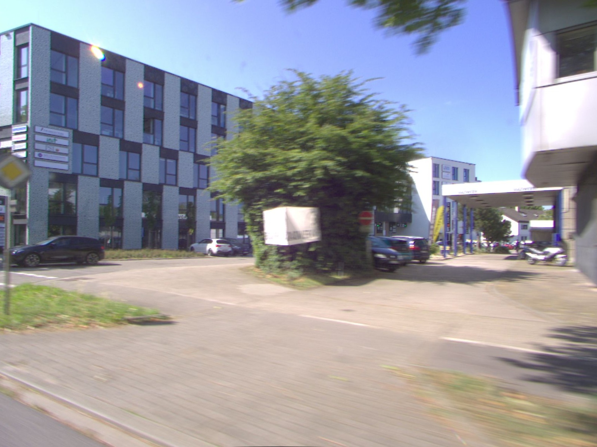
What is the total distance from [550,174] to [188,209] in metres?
29.4

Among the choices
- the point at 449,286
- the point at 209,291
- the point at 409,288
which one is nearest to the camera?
the point at 209,291

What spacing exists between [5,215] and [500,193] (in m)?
34.4

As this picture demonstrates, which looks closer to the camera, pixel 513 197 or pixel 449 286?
pixel 449 286

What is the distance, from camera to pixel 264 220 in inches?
613

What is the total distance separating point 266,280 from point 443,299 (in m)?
5.66

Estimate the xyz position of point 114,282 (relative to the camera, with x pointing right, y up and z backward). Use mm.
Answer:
(-5753, -1789, -11072)

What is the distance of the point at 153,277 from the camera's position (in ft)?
41.0

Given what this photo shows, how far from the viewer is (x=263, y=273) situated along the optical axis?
47.9ft

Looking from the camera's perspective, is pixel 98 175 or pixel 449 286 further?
pixel 98 175

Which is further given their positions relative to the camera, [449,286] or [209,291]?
[449,286]

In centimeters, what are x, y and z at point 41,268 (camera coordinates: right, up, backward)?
(-1135, -190, -1547)

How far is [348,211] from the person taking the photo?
14.3m

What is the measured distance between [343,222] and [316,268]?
2.42 m

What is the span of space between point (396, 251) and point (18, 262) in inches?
721

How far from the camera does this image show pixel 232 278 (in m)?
12.9

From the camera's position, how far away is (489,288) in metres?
11.9

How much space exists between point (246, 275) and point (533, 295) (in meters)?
8.91

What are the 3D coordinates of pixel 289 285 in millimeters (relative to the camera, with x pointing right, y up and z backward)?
(-304, -1871, -11535)

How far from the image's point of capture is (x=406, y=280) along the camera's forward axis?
44.2 feet

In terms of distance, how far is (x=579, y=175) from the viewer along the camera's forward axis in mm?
15671

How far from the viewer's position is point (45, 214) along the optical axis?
1150 inches

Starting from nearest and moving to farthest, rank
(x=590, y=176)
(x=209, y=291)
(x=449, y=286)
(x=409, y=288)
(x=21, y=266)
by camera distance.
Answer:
(x=209, y=291) < (x=409, y=288) < (x=449, y=286) < (x=590, y=176) < (x=21, y=266)
